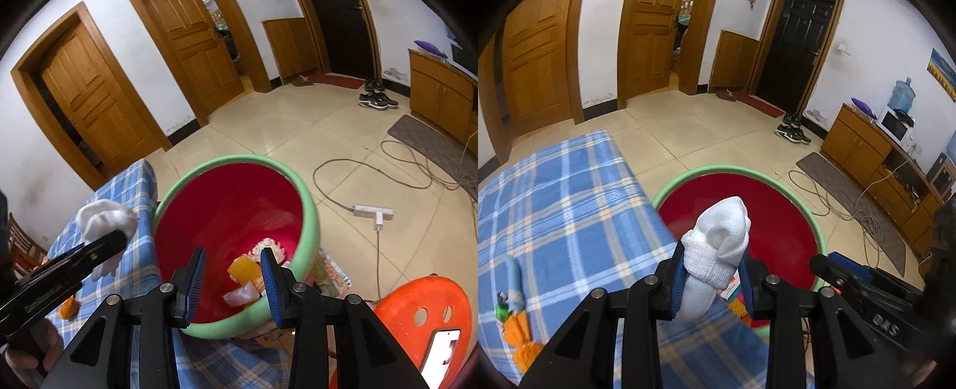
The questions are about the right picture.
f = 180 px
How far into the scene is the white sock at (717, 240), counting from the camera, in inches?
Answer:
4
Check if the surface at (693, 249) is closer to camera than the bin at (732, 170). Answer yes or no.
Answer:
Yes
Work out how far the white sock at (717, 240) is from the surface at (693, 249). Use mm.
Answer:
14
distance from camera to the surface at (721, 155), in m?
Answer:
1.23
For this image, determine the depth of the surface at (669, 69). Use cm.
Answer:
193
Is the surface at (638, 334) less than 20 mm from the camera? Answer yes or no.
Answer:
No
